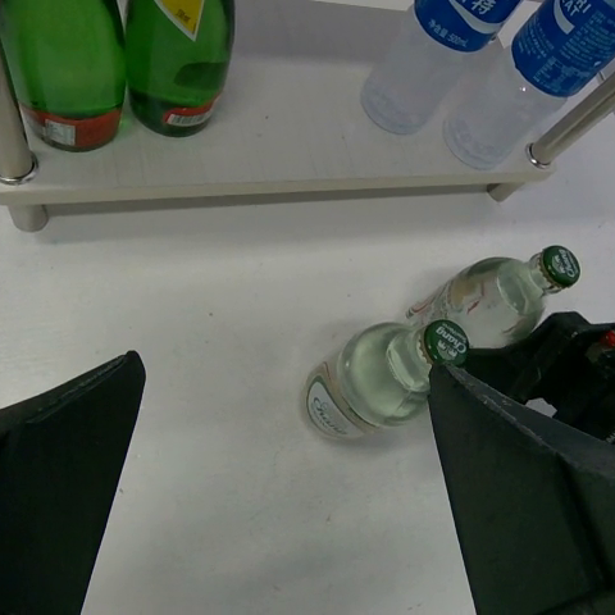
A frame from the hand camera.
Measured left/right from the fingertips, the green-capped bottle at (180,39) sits 7.0 cm to the left.
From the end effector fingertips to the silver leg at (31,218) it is 30.1 cm.
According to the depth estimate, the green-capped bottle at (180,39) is 29.0 cm from the camera.
